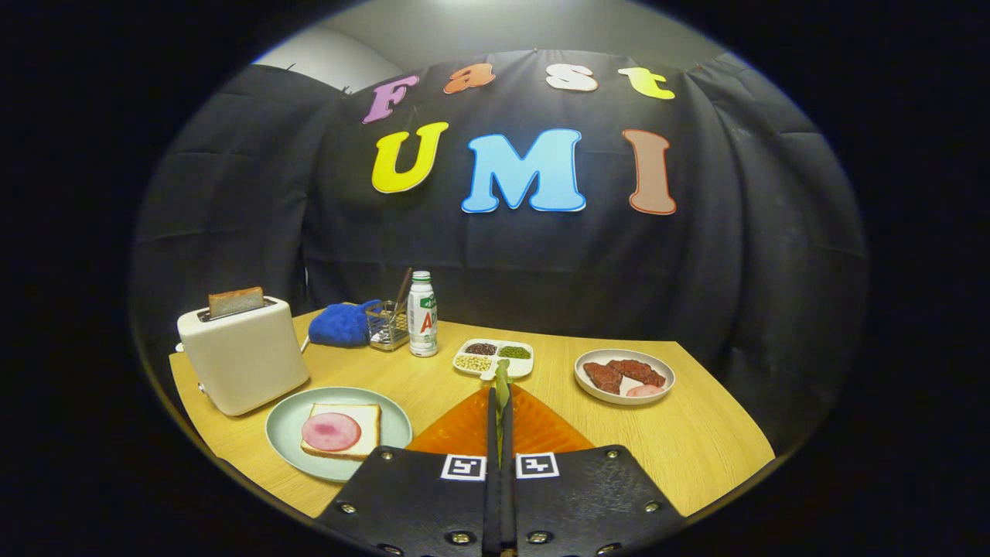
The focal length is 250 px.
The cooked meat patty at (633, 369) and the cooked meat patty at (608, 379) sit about 80 mm from each other.
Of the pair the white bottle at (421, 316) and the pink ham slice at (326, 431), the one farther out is the white bottle.
